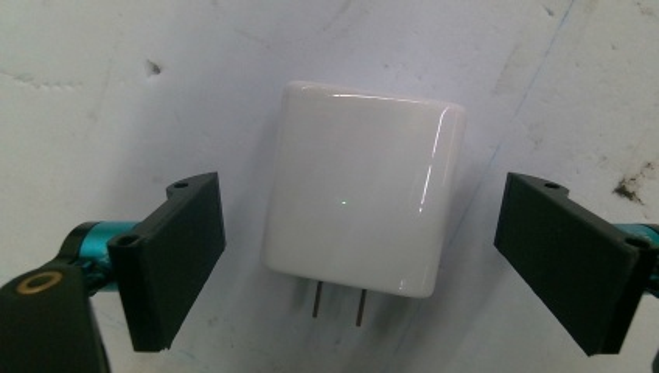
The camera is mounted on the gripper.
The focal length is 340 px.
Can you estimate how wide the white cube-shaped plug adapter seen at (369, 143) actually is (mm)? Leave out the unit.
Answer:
43
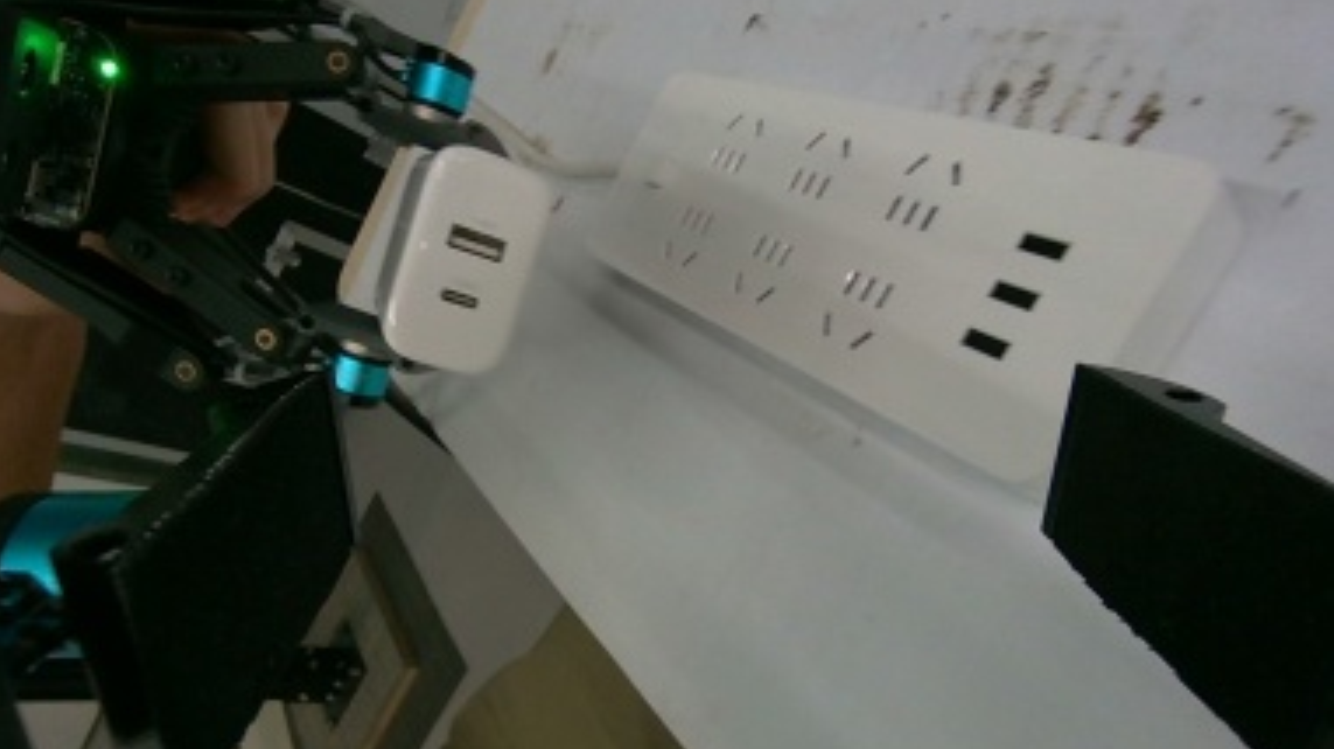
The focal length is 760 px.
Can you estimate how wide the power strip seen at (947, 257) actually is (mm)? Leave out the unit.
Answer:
84
